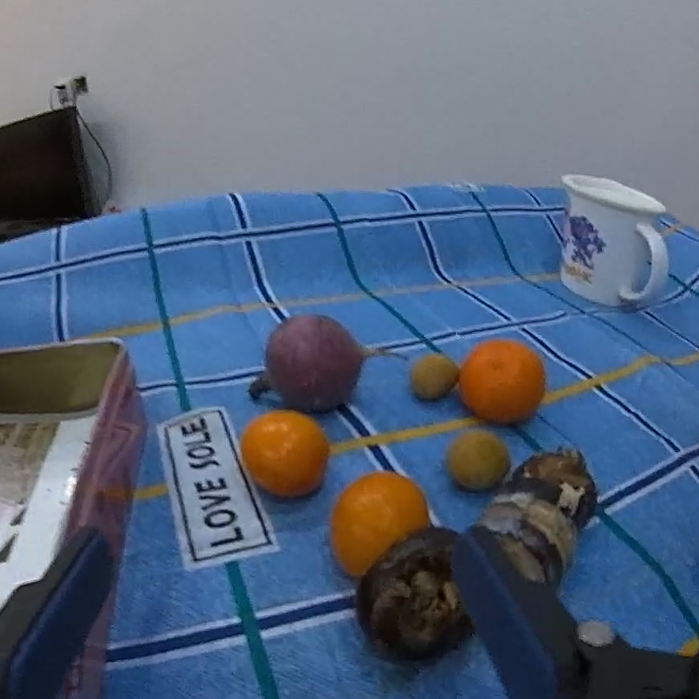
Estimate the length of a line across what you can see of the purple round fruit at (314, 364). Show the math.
Physical size: about 4.8 cm
Endpoints: (264, 347), (358, 380)
Size in the image = sqrt((358 - 264)^2 + (380 - 347)^2) = 100 px
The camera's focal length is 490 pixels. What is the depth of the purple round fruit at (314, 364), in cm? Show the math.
Distance = focal length * physical size / size in the image = 490 * 4.8 / 100 = 23.5 cm
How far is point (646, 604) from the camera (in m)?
0.139
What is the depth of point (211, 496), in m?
0.208
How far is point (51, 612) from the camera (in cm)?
7.5
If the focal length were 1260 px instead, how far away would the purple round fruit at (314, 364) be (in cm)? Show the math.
Distance = focal length * physical size / size in the image = 1260 * 4.8 / 100 = 60.5 cm
